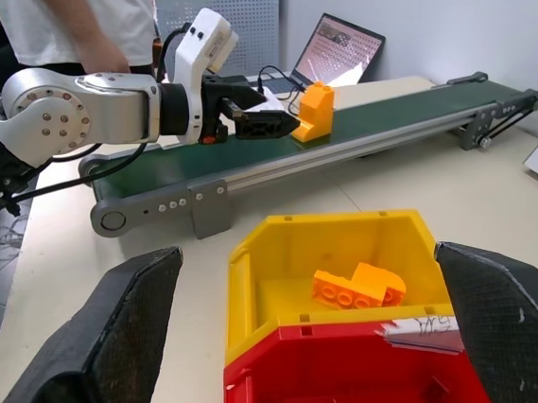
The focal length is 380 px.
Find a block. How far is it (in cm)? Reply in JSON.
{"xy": [316, 116], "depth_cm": 45.8}
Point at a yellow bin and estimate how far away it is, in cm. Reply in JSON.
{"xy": [275, 263], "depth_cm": 37.3}
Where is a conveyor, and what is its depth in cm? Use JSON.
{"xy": [179, 181], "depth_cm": 38.9}
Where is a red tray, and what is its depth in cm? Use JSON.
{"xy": [326, 386], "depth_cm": 27.6}
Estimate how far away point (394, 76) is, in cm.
98.9
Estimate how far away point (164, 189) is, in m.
0.37
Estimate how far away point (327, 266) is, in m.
0.38
